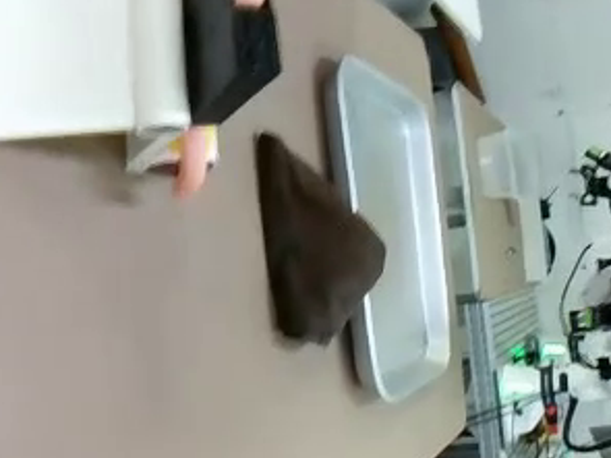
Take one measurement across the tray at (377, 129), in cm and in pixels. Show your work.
Real span: about 37.2 cm
Edge pixels: (371, 66), (411, 395)
Span in the image = sqrt((411 - 371)^2 + (395 - 66)^2) = 331 px
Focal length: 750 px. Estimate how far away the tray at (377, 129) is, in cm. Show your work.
Depth = focal length * real span / span in the image = 750 * 37.2 / 331 = 84.3 cm
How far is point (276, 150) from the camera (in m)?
0.610
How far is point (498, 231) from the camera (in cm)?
236.4
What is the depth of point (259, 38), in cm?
31.2
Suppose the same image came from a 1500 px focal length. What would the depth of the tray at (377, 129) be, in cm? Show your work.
Depth = focal length * real span / span in the image = 1500 * 37.2 / 331 = 168.6 cm
